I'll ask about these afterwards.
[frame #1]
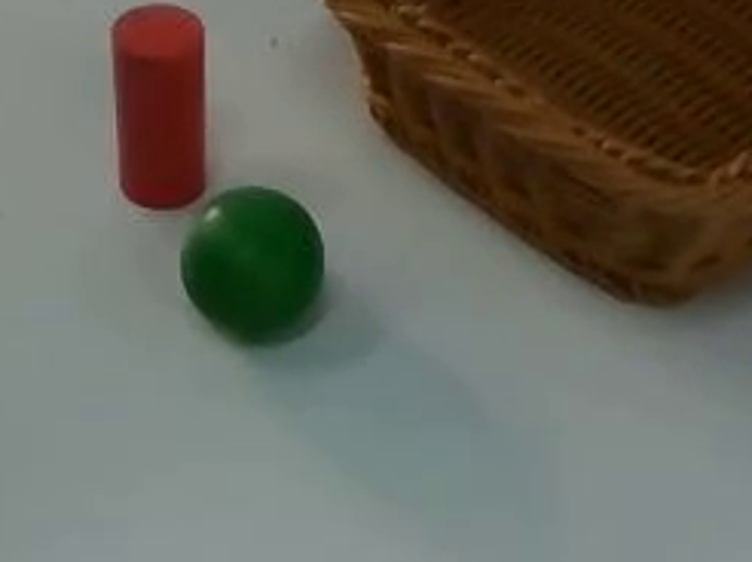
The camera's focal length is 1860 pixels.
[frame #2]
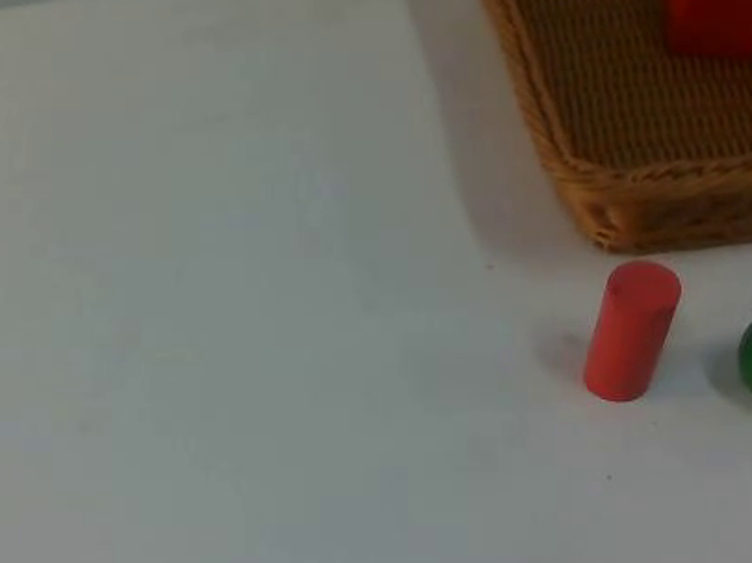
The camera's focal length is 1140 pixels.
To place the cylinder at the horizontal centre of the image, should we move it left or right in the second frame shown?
left

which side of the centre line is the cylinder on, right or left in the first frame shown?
left

